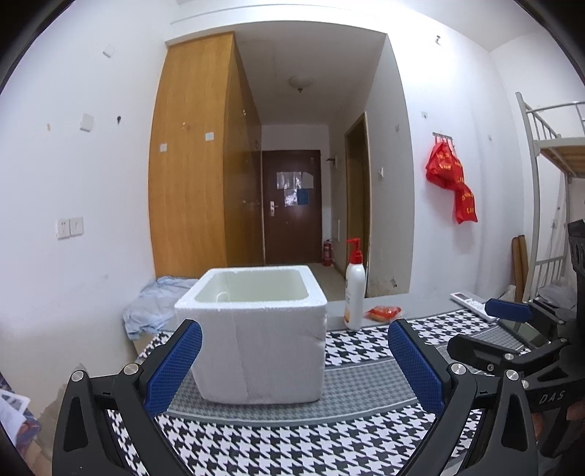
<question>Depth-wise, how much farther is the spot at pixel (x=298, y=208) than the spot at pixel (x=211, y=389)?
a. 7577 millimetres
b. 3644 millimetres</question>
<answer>b</answer>
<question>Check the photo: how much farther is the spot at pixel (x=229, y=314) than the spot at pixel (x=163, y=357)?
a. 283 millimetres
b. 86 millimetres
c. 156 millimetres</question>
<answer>c</answer>
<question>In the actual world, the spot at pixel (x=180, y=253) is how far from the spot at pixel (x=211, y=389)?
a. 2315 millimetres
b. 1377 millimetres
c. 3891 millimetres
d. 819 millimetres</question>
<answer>b</answer>
